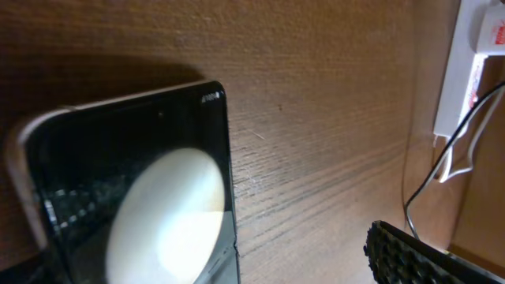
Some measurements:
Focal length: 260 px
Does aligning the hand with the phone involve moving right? no
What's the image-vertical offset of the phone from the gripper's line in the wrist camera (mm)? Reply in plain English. On the wrist cam picture, the phone is away from where the fingers aim, vertically, by 42 mm up.
